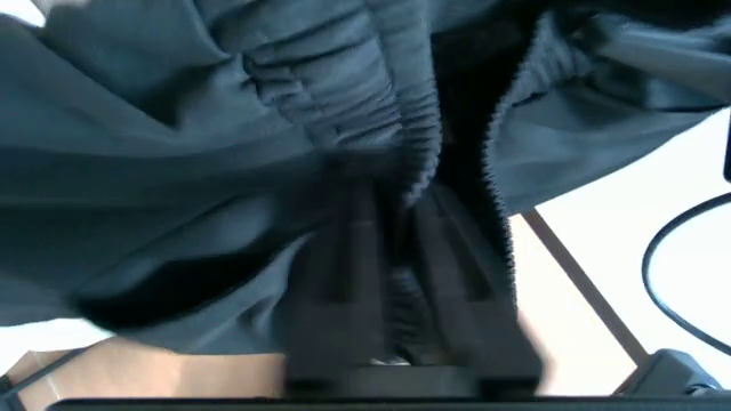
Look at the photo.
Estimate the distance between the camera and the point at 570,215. 1.37 metres
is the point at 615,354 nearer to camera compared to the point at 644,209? nope
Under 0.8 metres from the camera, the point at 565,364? nope
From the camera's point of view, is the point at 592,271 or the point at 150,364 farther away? the point at 592,271
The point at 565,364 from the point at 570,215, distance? 0.54 metres
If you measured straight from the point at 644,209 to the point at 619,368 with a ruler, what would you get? 0.63 metres
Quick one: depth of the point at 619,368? 1.34 metres
